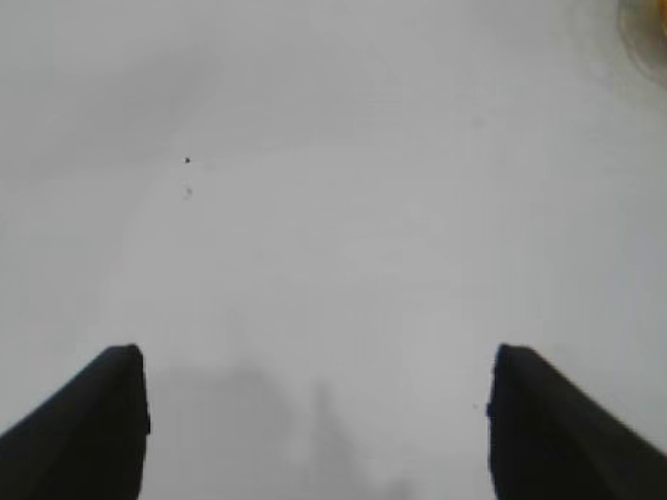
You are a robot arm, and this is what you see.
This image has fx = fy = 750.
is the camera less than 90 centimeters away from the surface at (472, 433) Yes
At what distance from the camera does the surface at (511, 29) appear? Roughly 47.2 centimeters.
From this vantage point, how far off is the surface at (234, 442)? That's 42.7 centimeters.
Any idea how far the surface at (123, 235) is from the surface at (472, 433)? Estimated: 23.5 centimeters.
